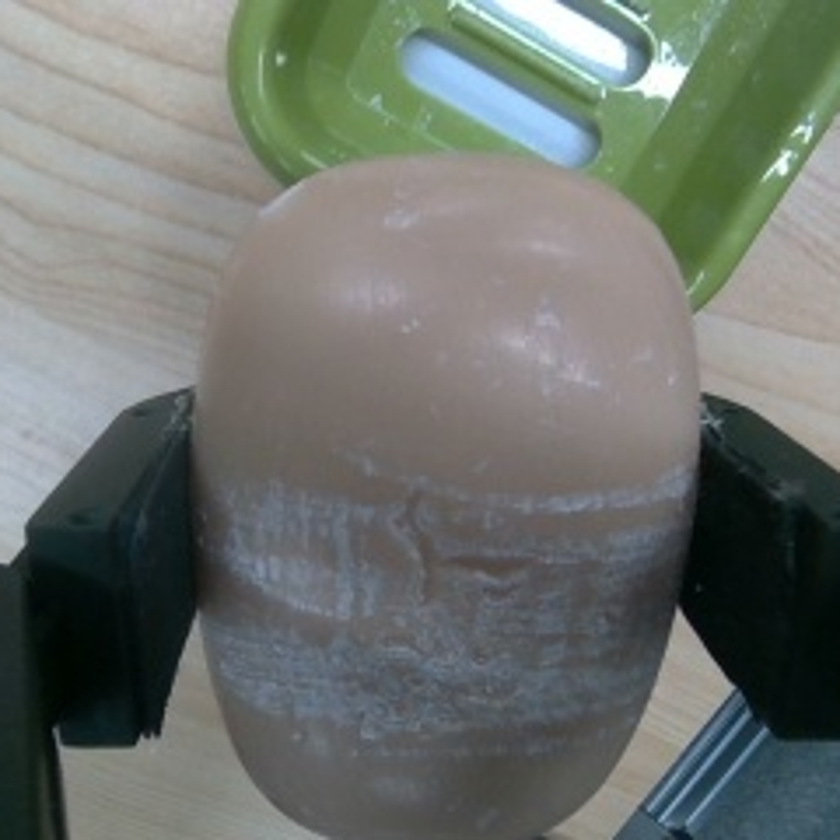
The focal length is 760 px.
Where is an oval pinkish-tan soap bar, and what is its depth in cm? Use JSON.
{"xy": [446, 411], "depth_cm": 6.9}
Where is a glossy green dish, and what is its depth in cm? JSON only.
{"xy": [691, 120], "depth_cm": 13.7}
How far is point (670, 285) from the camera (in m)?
0.08
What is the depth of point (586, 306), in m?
0.07
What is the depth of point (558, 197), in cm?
7.2
